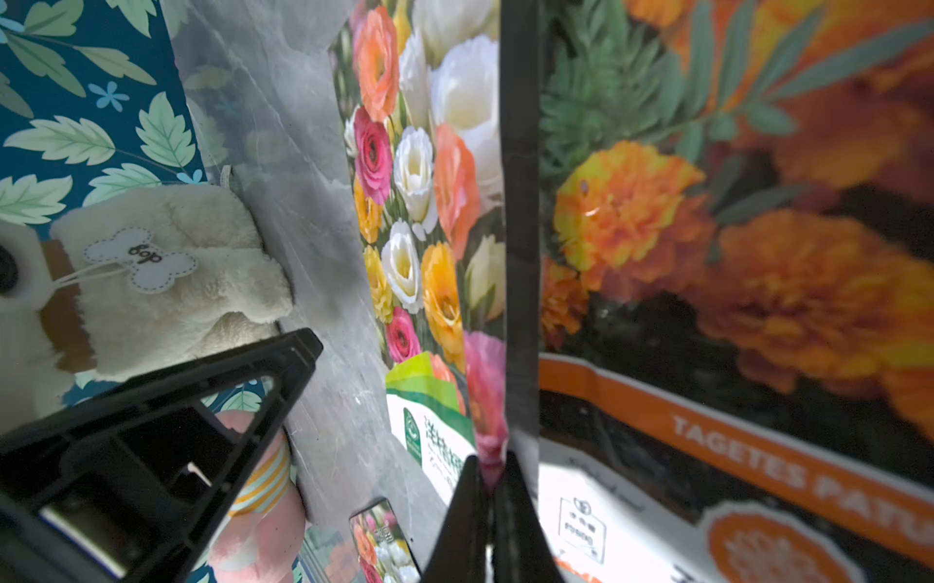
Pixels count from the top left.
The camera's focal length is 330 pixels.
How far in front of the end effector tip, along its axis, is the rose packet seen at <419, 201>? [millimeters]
46 mm
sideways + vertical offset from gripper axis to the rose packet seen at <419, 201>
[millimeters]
24 mm to the left, 63 mm up
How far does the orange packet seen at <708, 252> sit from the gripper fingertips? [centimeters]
7.6 cm
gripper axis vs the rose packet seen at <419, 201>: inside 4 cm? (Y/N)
N
